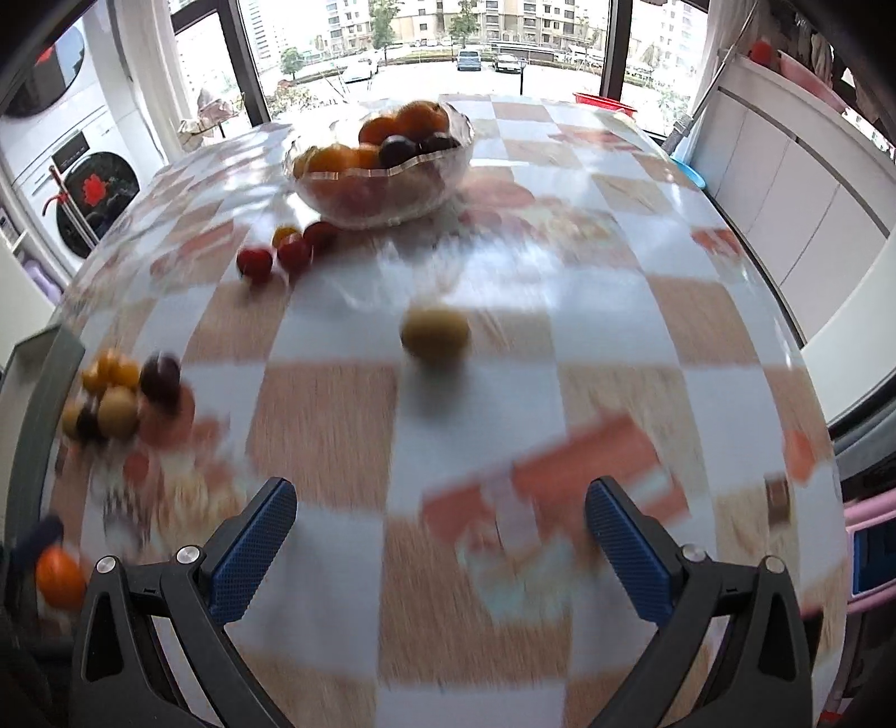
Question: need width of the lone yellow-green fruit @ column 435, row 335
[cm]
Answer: My estimate is 2.9 cm.

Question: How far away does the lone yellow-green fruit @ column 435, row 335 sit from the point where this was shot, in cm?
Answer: I'd estimate 13.8 cm.

